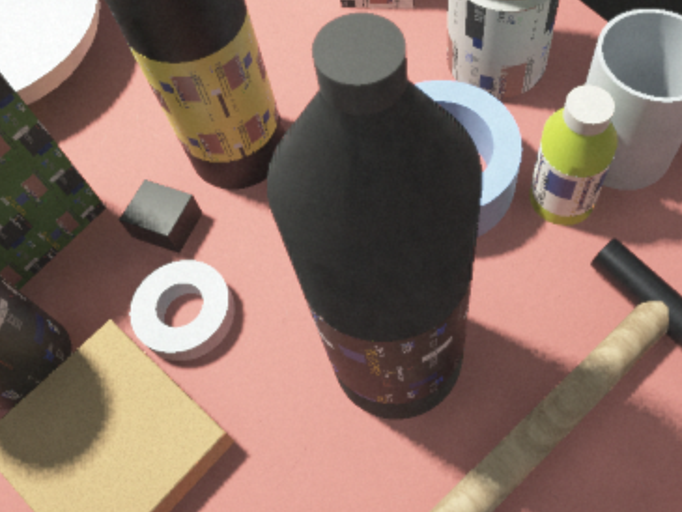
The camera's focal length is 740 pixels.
> Looking at this photo, is the bottle at (380, 219) farther from the camera than the jar at (503, 2)? Yes or no?
no
> If I'm looking through this camera, how far away is point (113, 372), in inches?
19.6 inches
> Between point (320, 146) and the block at (161, 215), what's closest to the camera?
point (320, 146)
> please estimate depth for point (284, 449)
Use inches.
19.3 inches
> What's the range from the camera to point (378, 393), in inches?
17.2 inches
> Is it point (268, 118) or point (337, 32) that's farther from the camera?
point (268, 118)
> need distance the block at (161, 215) to the bottle at (380, 219)
Use inches.
12.2 inches
> camera to point (161, 10) distance pls
Use inches.
15.9 inches
